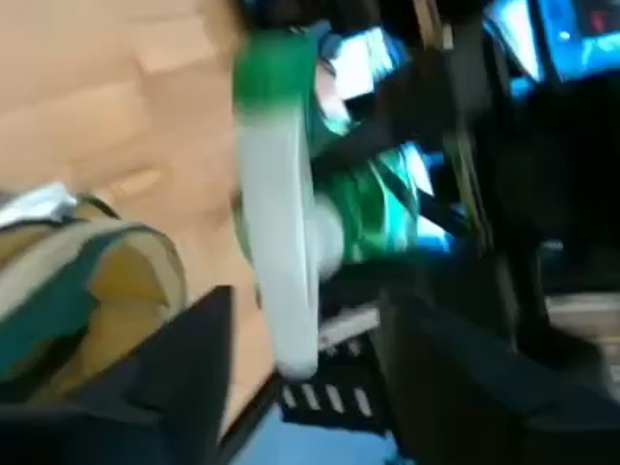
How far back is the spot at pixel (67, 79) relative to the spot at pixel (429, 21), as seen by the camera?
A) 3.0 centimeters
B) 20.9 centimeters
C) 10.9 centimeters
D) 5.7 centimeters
B
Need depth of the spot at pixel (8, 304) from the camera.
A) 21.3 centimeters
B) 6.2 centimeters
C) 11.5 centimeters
A
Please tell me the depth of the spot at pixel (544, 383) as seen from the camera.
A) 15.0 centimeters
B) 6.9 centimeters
B
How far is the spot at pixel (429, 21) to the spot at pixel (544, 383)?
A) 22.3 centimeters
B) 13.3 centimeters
B
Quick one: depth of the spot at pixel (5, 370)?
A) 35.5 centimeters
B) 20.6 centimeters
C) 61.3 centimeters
B
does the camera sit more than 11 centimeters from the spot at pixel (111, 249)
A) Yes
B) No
A
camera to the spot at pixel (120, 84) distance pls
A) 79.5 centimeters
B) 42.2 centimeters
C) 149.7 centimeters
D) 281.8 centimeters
B
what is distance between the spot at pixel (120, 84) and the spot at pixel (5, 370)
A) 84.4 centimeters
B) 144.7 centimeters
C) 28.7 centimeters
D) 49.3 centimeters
C
